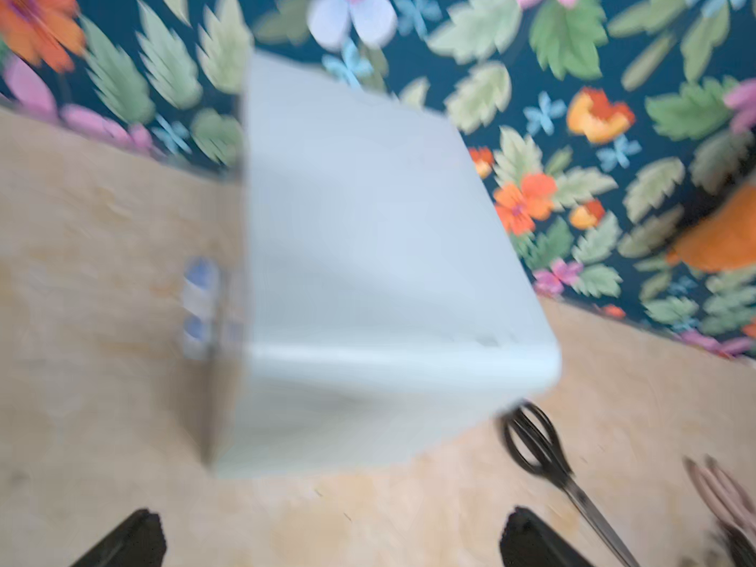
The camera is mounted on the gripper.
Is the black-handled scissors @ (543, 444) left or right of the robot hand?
Right.
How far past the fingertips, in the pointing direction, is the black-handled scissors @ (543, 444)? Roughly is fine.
19cm.
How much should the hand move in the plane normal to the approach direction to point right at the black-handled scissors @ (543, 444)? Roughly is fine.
19cm to the right / 16cm down.
